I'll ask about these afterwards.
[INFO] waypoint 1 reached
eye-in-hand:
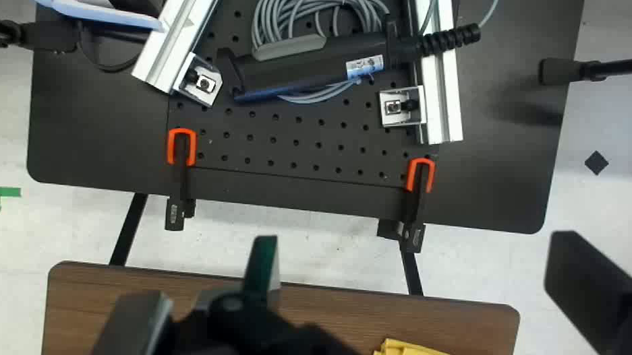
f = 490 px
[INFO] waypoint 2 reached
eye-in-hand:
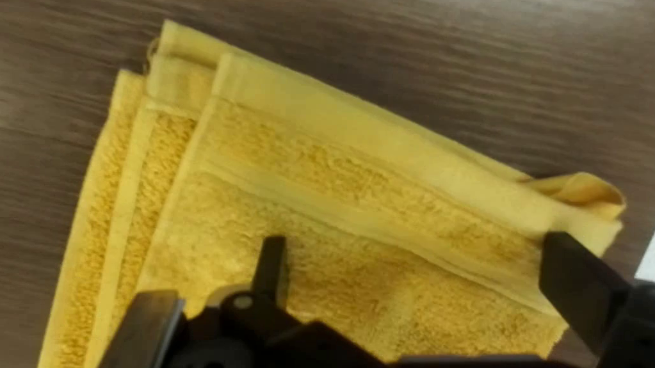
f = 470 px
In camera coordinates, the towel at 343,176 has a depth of 162 millimetres.
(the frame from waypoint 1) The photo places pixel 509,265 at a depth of 1476 millimetres.
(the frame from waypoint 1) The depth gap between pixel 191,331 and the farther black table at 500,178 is 491 millimetres.
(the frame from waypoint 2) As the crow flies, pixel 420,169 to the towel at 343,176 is 26 millimetres.
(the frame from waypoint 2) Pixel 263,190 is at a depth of 164 millimetres.
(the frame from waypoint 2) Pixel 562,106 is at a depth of 170 millimetres.
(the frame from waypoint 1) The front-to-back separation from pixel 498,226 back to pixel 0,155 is 641 millimetres.
